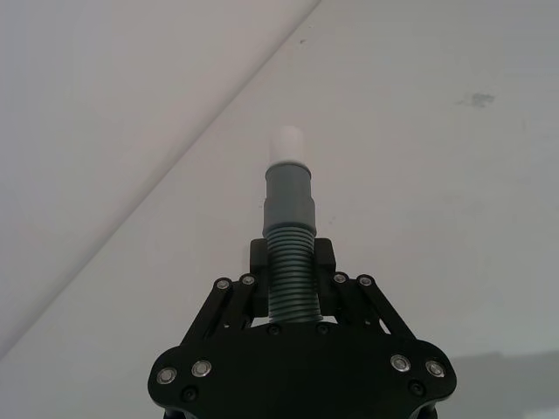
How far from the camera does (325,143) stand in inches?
12.93

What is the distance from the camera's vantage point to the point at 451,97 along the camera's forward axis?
30.3cm

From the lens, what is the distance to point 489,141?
0.886 feet

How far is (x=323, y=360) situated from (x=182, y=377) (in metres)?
0.04

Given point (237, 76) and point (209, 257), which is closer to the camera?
point (209, 257)

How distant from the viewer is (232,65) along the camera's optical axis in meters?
0.43

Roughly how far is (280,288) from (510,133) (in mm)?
236

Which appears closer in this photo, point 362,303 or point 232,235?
point 362,303

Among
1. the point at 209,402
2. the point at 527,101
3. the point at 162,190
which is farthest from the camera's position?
the point at 162,190

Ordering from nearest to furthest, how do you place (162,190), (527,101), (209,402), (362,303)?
(209,402)
(362,303)
(527,101)
(162,190)

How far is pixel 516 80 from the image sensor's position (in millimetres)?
286

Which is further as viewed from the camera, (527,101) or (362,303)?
(527,101)

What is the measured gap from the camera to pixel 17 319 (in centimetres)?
33.8

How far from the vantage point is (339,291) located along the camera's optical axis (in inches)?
5.47

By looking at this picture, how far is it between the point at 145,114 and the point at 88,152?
7.0 cm

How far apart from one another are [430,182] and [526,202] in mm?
65

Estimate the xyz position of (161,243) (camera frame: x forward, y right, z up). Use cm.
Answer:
(33.8, -11.5, -3.2)

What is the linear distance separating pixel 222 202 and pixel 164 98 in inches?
5.42

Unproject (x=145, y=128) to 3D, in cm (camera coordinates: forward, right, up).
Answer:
(36.5, -14.2, 8.8)

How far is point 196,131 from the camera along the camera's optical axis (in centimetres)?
41.3

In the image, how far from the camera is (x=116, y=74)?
0.33m

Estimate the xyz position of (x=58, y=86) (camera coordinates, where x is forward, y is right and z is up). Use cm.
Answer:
(29.0, -18.7, 10.6)

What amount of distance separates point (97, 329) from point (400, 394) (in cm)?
29.8
